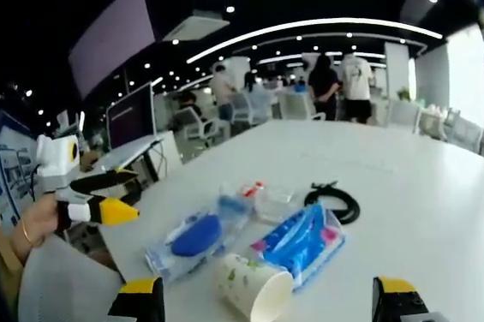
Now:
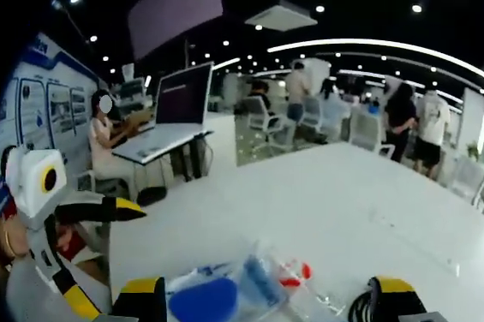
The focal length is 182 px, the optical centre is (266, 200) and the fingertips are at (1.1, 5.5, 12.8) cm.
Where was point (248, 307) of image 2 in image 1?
[228, 222]
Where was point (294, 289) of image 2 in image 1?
[254, 196]
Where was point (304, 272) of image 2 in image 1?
[258, 184]
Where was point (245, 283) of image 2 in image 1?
[221, 211]
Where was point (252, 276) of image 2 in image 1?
[224, 204]
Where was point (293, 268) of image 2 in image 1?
[249, 185]
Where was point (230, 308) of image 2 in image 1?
[217, 229]
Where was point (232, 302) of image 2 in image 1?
[217, 225]
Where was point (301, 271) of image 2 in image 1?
[256, 184]
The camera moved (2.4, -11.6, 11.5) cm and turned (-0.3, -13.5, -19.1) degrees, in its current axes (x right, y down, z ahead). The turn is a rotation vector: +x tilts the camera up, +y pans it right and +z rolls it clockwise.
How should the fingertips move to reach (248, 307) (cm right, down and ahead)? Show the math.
Same point in image 1: (228, 222)
Lens distortion: too large to triangulate
Estimated depth ≈ 21.4 cm
Right of the camera ≈ -2.4 cm
Down from the camera ≈ 14.4 cm
Offset = (right, down, depth) - fingertips = (-2.4, 14.4, 21.4) - (1.1, 5.5, 12.8) = (-3.5, 8.9, 8.6) cm
Between the fingers? no
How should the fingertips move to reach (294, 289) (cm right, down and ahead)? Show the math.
Same point in image 1: (254, 196)
Lens distortion: too large to triangulate
Estimated depth ≈ 20.7 cm
Right of the camera ≈ 3.4 cm
Down from the camera ≈ 11.2 cm
Offset = (right, down, depth) - fingertips = (3.4, 11.2, 20.7) - (1.1, 5.5, 12.8) = (2.3, 5.7, 7.9) cm
Between the fingers? no
